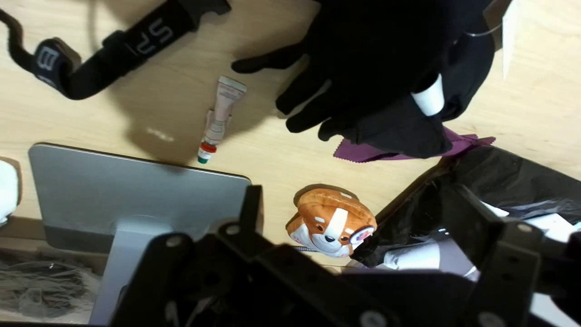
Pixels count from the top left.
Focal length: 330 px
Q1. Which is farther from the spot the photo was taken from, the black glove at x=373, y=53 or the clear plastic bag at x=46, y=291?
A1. Ranking the black glove at x=373, y=53 and the clear plastic bag at x=46, y=291 by depth, the farther comes out as the clear plastic bag.

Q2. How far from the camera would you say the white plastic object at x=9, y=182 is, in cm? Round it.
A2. From the lens, the white plastic object at x=9, y=182 is about 38 cm away.

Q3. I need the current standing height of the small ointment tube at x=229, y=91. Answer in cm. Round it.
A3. The small ointment tube at x=229, y=91 rises 2 cm from the tabletop.

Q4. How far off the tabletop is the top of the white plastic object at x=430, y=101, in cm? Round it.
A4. The top of the white plastic object at x=430, y=101 is 8 cm above the tabletop.

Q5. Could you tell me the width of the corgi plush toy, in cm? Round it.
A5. From the image, the width of the corgi plush toy is estimated at 11 cm.

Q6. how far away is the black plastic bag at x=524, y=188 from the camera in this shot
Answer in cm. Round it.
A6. The black plastic bag at x=524, y=188 sits 45 cm from the camera.

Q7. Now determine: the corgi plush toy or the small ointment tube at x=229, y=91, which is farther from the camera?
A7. Measured from the camera, the farther of the corgi plush toy and the small ointment tube at x=229, y=91 is the corgi plush toy.

